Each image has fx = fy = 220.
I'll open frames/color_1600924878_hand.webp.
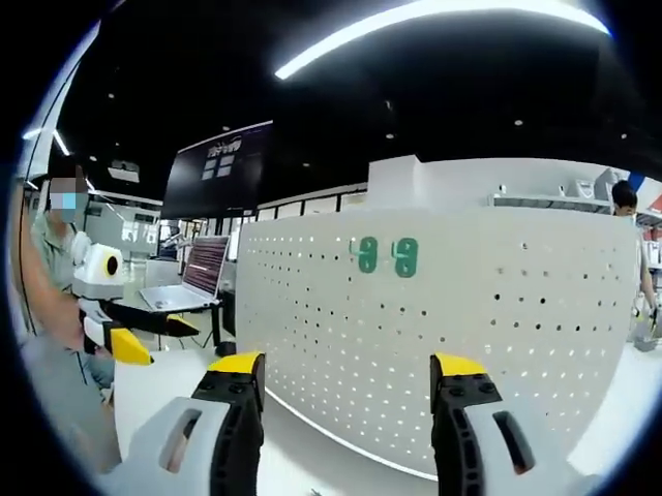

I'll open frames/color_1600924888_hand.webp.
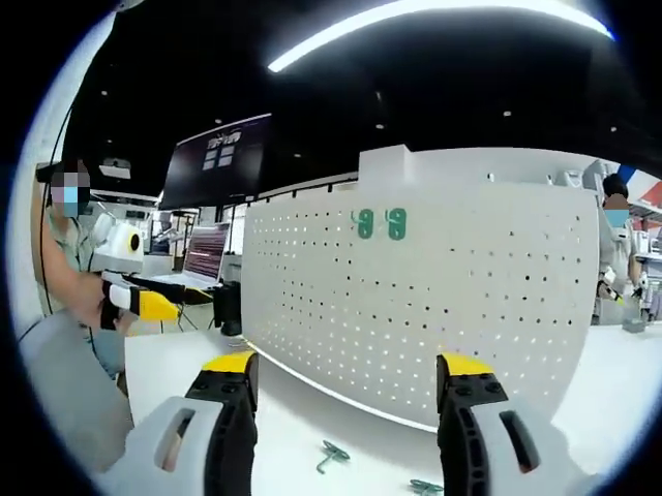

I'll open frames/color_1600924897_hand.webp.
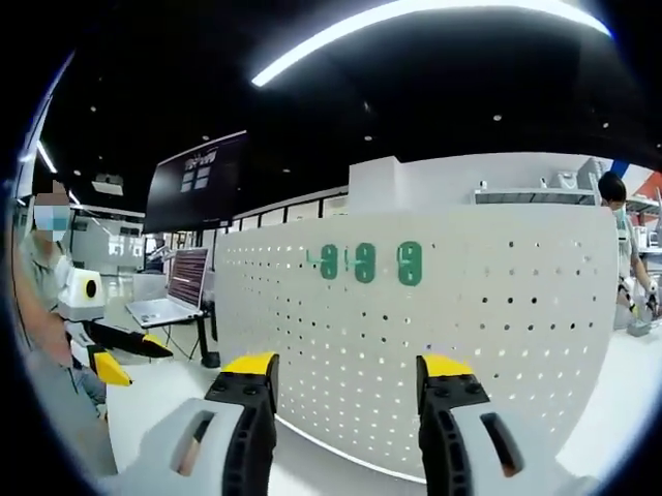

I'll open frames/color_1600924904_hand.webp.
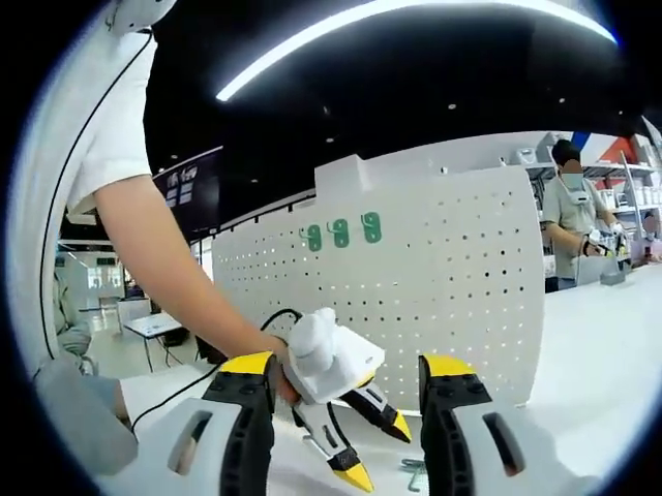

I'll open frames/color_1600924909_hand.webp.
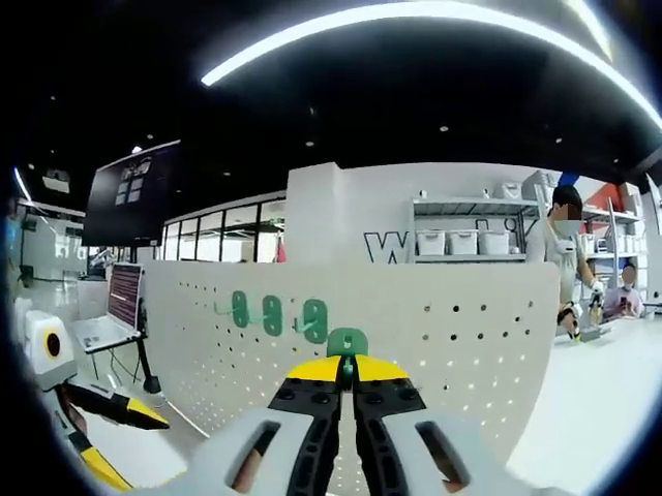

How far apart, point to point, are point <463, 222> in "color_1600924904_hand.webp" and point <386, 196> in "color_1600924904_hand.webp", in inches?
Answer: Approximately 4.6 inches.
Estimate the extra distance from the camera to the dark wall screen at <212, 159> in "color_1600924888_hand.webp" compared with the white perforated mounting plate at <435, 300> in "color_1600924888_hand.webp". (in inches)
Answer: Approximately 17.2 inches.
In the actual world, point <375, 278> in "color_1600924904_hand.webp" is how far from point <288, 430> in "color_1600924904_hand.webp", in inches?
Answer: Approximately 11.6 inches.
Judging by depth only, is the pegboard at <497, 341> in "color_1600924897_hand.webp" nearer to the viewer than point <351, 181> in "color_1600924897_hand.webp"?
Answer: Yes.
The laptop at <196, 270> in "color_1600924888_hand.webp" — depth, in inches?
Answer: Approximately 30.7 inches.
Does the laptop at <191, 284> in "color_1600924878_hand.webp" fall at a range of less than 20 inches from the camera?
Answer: No.
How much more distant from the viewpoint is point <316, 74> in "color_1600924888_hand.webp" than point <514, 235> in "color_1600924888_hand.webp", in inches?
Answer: Approximately 62.4 inches.
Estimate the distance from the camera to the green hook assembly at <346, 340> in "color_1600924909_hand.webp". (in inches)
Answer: Approximately 4.9 inches.
